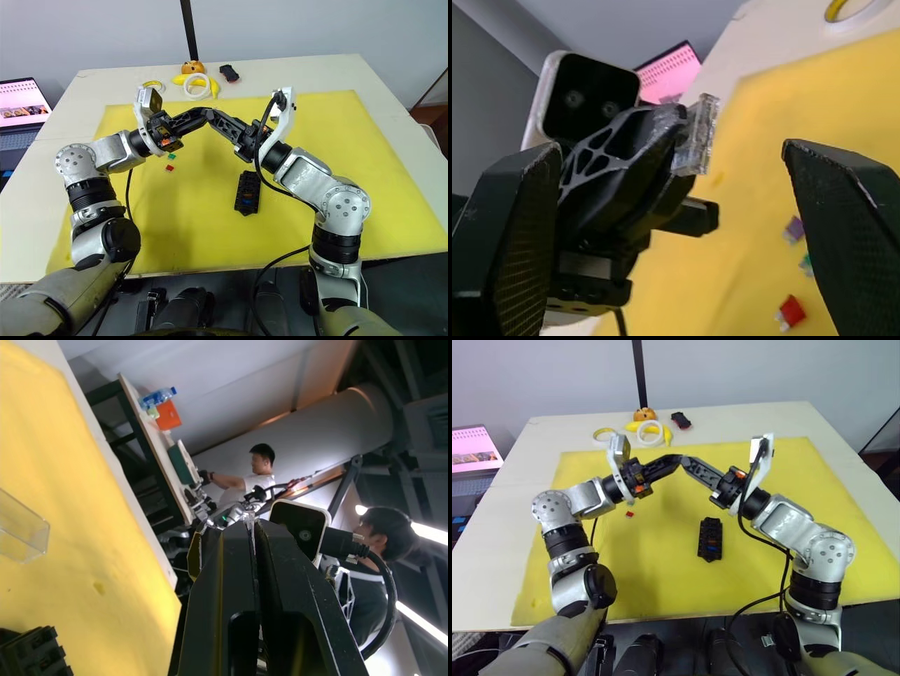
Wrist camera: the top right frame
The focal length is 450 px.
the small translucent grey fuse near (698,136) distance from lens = 10.8 cm.
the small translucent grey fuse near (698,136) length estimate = 2.0 cm.
